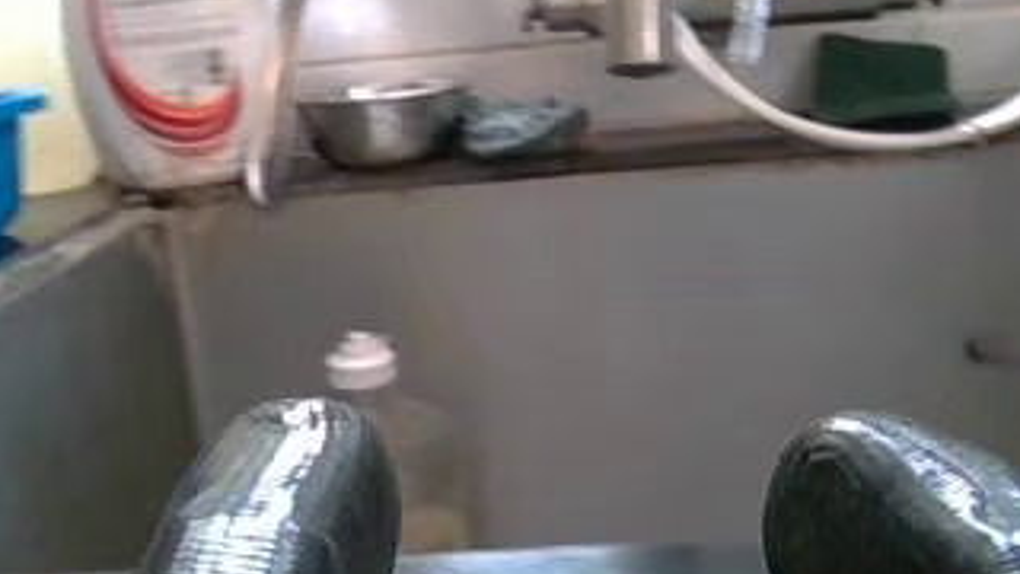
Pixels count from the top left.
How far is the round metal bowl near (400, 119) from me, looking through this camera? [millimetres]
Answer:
580 mm
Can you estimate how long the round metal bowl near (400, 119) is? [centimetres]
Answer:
6.9 cm
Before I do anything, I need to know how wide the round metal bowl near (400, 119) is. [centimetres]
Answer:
3.6 cm
